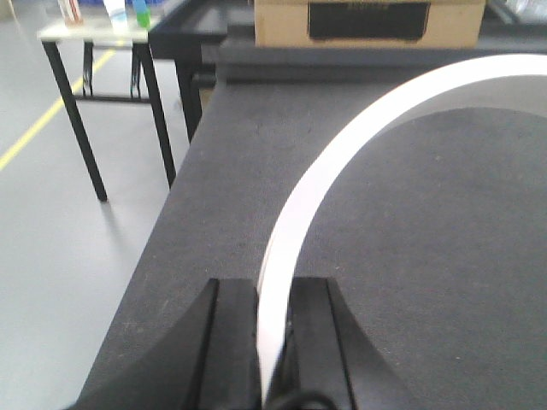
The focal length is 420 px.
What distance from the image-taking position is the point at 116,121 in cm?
252.5

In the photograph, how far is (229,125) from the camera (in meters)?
0.83

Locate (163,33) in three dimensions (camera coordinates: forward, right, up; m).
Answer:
(1.383, -0.325, 0.490)

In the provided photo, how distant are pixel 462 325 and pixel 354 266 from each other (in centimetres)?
13.3

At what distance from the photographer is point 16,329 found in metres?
1.40

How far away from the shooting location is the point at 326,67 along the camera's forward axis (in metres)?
0.94

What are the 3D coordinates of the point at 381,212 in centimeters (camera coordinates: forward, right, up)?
(60.8, 16.9, -4.0)

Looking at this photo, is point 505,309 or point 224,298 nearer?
point 224,298

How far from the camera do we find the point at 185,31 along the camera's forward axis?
1387 millimetres

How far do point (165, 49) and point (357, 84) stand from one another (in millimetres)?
741

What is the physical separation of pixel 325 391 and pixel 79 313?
5.096 feet

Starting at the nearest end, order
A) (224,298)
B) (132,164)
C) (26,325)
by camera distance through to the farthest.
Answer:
(224,298) → (26,325) → (132,164)

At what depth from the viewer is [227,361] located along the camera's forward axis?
80mm

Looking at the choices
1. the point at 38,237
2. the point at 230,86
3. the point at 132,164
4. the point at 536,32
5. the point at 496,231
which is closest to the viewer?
the point at 496,231

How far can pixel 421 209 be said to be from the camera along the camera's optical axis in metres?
0.61

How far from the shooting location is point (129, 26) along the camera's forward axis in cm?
148.3

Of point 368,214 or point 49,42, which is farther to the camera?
point 49,42

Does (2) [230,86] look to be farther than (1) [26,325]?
No

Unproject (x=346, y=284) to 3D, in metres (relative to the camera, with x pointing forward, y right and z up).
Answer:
(0.505, 0.099, -0.120)

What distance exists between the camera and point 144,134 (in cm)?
238.3

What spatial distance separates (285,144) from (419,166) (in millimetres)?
230

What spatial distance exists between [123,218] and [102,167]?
0.44 metres

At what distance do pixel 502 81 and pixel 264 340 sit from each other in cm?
10.2
